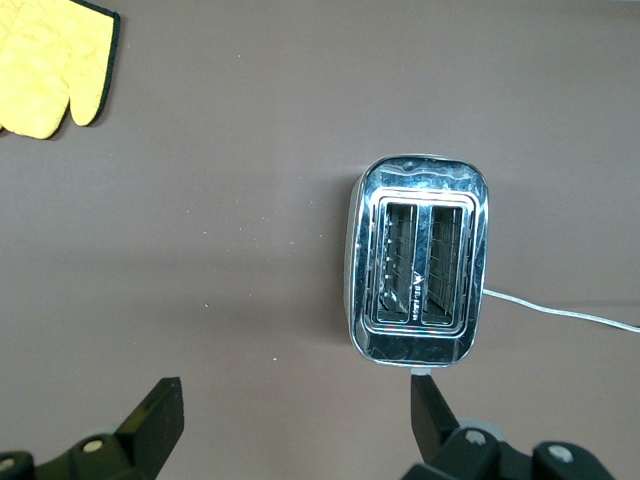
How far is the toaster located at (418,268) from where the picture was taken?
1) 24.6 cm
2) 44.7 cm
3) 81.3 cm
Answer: 2
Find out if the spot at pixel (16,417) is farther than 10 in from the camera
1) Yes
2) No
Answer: 1
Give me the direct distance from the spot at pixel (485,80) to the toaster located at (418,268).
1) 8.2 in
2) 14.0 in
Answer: 2
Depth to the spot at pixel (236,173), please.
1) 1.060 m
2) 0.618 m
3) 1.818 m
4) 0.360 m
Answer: 2
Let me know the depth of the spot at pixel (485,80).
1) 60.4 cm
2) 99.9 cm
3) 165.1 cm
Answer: 1
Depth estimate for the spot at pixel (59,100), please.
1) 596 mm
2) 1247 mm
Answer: 1
